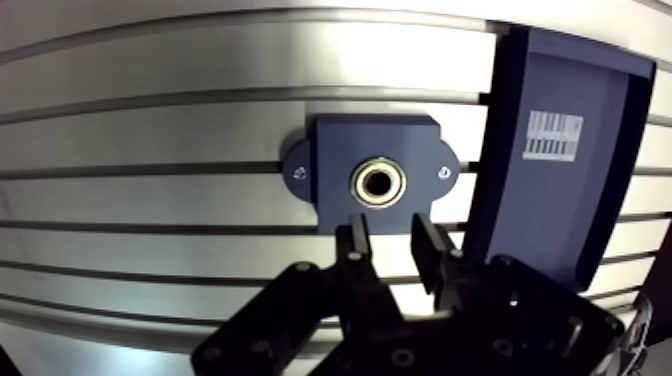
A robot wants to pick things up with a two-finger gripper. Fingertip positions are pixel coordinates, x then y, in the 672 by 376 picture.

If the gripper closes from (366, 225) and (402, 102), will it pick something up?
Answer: Yes

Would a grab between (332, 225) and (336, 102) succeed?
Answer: Yes

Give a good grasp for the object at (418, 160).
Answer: [[361, 103], [373, 228]]

